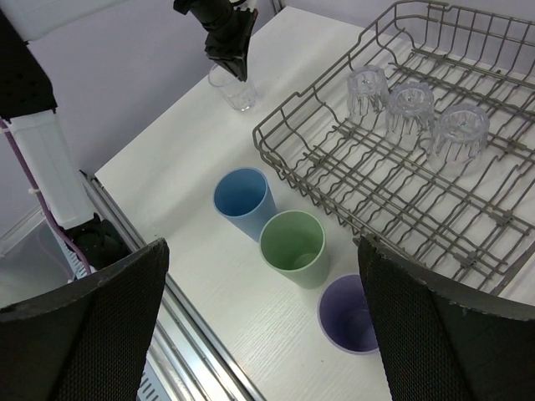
Operator: Which direction should a lid resting on the lilac cup at [344, 317] be shifted in the image to cover the blue cup at [242, 194] instead, left or right?
Robot: left
Operator: Which of the blue cup at [242, 194] or the lilac cup at [344, 317] could be slid right, as the camera sees it, without getting any closer to the other?
Robot: the lilac cup
